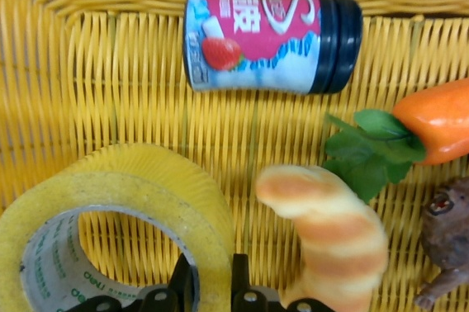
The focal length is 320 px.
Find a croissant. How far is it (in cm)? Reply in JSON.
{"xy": [339, 230], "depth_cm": 17.3}
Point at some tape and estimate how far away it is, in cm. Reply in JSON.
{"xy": [42, 273], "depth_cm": 15.0}
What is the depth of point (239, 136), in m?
0.203
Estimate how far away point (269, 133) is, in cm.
19.8
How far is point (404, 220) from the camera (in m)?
0.209
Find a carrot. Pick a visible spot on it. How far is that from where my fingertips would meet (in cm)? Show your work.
Where the fingertips would meet: pixel (215, 273), depth ~ 16.4 cm
Carrot: pixel (453, 115), depth ~ 15.7 cm
Forward = object depth - fingertip depth = 15.7 - 16.4 = -0.7 cm
Right of the fingertips ~ 11.9 cm
Down from the fingertips ~ -8.1 cm
Distance = sqrt(forward**2 + right**2 + down**2) = sqrt((-0.7)**2 + 11.9**2 + (-8.1)**2) = 14.4 cm
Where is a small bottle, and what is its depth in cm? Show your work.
Location: (296, 44)
Edge pixels: (183, 41), (360, 44)
Apparent size = sqrt((360 - 183)**2 + (44 - 41)**2) = 177 px
Physical size ~ 7.8 cm
Depth = focal length * physical size / apparent size = 320 * 7.8 / 177 = 14.1 cm
